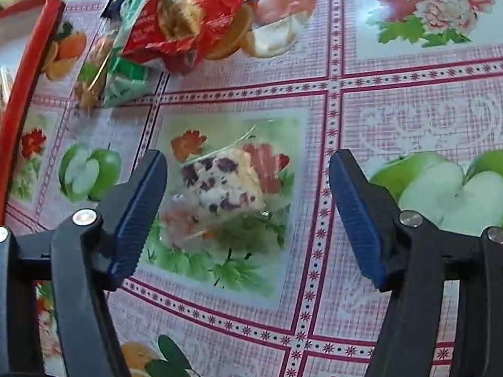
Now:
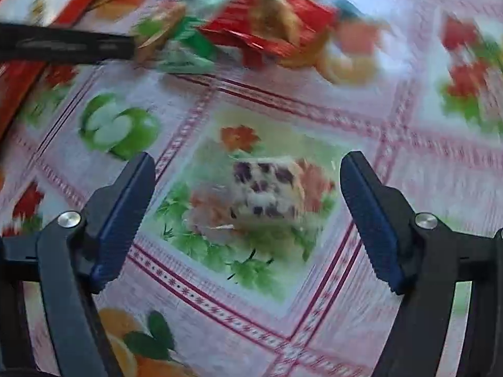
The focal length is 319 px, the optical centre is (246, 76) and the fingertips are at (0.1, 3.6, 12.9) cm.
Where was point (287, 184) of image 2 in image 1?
[232, 173]
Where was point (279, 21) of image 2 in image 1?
[180, 19]
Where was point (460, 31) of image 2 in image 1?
out of view
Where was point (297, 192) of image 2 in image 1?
[247, 178]
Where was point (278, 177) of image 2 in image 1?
[222, 169]
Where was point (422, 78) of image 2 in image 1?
[350, 18]
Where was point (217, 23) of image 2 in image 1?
[132, 43]
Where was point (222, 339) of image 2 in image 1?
[228, 347]
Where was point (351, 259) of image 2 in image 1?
[328, 231]
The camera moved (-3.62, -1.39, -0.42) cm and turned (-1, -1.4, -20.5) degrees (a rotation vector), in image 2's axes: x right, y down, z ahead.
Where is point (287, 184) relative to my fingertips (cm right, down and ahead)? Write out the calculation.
Match in image 1: (232, 173)
Lens distortion: small
Corrected for the turn = (232, 173) rotated by (1, 1.4, 20.5) degrees = (208, 157)
Parallax in x = 208 - 287 = -79 px
Pixels from centre = 208 - 246 = -38 px
Depth = (focal length · move right - pixels from centre · move ahead) / parallax = (319 · (-3.62) - (-38) · (-0.42)) / (-79) = (-1154.78 - 15.96) / (-79) = -1170.74 / (-79) = 14.8 cm
Right of the camera ≈ 2.0 cm
Down from the camera ≈ 5.3 cm
Offset = (right, down, depth) - fingertips = (2.0, 5.3, 14.8) - (0.1, 3.6, 12.9) = (1.9, 1.7, 1.9) cm
Between the fingers? no
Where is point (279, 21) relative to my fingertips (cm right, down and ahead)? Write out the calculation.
Match in image 1: (180, 19)
Lens distortion: small
Corrected for the turn = (180, 19) rotated by (1, 1.4, 20.5) degrees = (213, -5)
Parallax in x = 213 - 279 = -66 px
Pixels from centre = 213 - 246 = -33 px
Depth = (focal length · move right - pixels from centre · move ahead) / parallax = (319 · (-3.62) - (-33) · (-0.42)) / (-66) = (-1154.78 - 13.86) / (-66) = -1168.64 / (-66) = 17.7 cm
Right of the camera = (x - centre x) · depth / focal length = (279 - 246) · 17.7 / 319 = 1.8 cm
Down from the camera = (y - centre y) · depth / focal length = (21 - 76) · 17.7 / 319 = -3.1 cm
Offset = (right, down, depth) - fingertips = (1.8, -3.1, 17.7) - (0.1, 3.6, 12.9) = (1.7, -6.7, 4.8) cm
Between the fingers? no
